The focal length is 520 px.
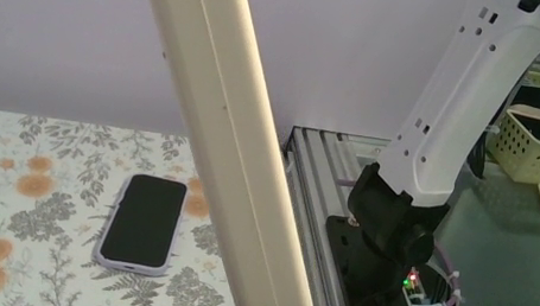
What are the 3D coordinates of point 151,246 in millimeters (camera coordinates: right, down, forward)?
(-129, 101, 548)

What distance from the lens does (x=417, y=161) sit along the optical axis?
1.528 feet

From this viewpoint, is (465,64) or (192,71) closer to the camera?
(192,71)

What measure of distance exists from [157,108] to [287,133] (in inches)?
8.36

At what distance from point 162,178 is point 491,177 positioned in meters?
0.534

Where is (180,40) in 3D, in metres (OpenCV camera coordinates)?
(-0.011, -0.014, 0.065)

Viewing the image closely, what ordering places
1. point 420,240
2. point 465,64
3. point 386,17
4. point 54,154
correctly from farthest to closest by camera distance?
point 386,17, point 54,154, point 420,240, point 465,64

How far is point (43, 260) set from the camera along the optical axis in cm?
50.9

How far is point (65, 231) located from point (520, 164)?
68.4 cm

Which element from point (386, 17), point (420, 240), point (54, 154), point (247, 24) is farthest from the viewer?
point (386, 17)

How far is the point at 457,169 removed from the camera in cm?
46.7

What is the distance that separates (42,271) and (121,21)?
1.195ft

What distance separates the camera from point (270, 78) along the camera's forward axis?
0.784 meters

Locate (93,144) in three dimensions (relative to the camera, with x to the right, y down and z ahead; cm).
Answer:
(-23.9, -1.2, 68.0)

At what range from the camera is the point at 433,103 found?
0.451 m

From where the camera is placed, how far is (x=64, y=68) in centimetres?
73.3

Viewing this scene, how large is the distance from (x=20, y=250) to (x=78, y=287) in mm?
78

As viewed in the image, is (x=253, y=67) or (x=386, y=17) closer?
(x=253, y=67)

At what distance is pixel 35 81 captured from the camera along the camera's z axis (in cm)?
73.8

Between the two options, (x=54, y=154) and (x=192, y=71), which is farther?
(x=54, y=154)

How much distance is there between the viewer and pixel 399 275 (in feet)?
1.756

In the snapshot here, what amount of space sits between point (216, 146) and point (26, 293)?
48.2cm

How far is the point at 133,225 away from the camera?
1.856 feet
